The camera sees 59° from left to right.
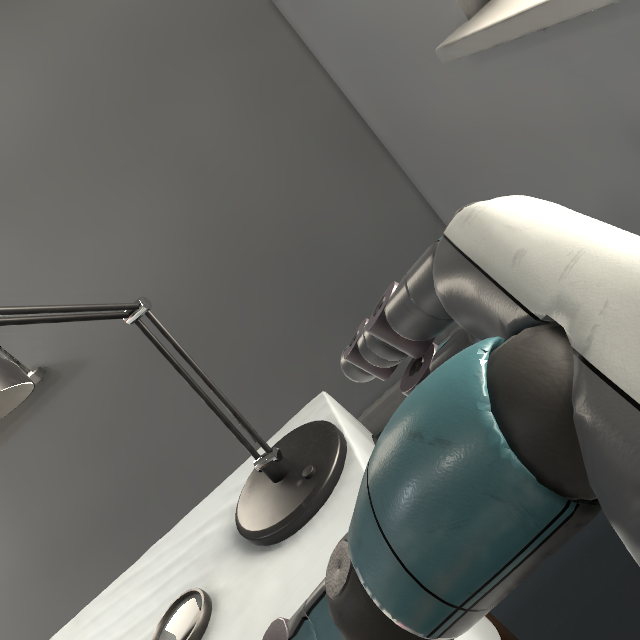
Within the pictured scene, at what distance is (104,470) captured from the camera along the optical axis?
1896mm

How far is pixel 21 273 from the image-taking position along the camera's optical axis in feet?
5.501

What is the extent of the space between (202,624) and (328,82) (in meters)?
1.518

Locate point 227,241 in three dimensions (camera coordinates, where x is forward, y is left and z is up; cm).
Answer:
(177.3, 28.8, 24.4)

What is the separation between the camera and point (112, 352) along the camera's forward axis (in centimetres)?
179.4

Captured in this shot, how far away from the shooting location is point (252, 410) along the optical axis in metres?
1.945

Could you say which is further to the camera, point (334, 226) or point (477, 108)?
point (334, 226)

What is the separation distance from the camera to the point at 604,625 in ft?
3.548

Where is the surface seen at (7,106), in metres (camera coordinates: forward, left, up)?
(1.553, 0.851, 0.582)

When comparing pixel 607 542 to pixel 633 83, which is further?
pixel 607 542

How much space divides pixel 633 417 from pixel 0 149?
1.830 m

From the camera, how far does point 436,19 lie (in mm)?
961

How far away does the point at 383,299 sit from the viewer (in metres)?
0.208

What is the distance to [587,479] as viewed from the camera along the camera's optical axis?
89 millimetres

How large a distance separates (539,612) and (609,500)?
4.315 feet

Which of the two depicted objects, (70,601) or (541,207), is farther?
(70,601)

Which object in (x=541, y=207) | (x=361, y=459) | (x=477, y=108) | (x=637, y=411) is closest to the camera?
(x=637, y=411)

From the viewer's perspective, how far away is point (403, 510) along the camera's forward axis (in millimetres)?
103

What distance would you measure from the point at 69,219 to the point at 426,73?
109.5cm

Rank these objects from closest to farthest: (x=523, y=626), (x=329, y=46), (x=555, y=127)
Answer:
1. (x=555, y=127)
2. (x=523, y=626)
3. (x=329, y=46)

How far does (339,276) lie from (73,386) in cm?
91.6

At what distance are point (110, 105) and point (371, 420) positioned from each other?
4.286 feet

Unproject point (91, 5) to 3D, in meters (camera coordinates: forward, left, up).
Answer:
(1.529, 0.613, 0.843)
